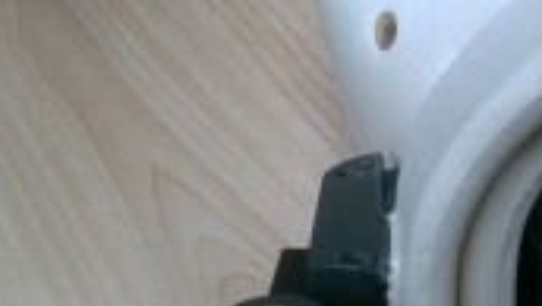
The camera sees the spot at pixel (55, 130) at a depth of 9.8 in.
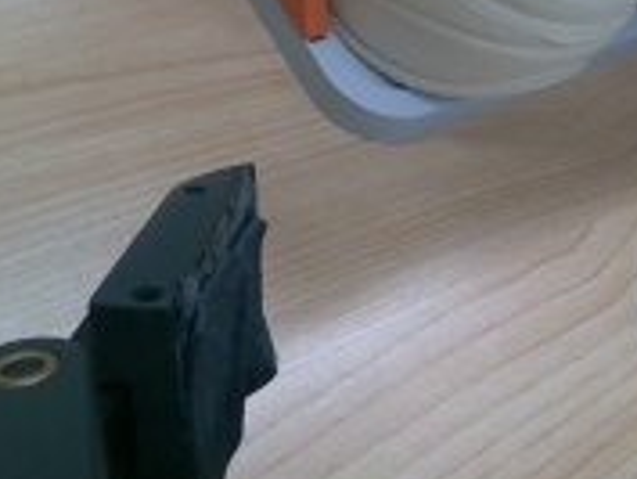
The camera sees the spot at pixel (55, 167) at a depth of 7.3 in.
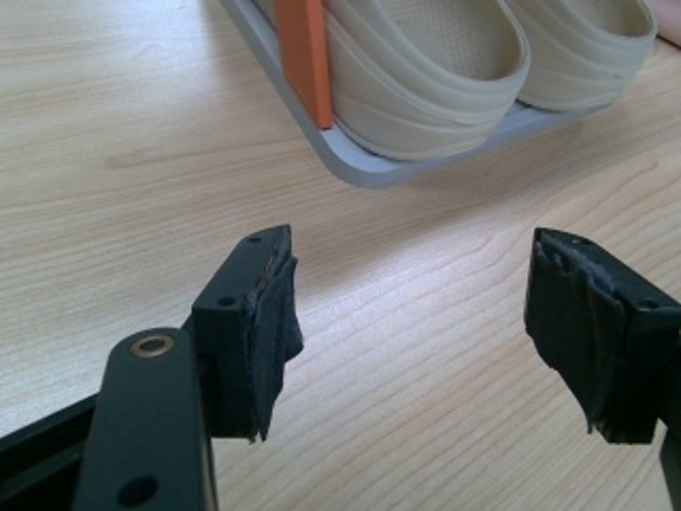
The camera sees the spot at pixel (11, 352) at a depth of 6.1 in.
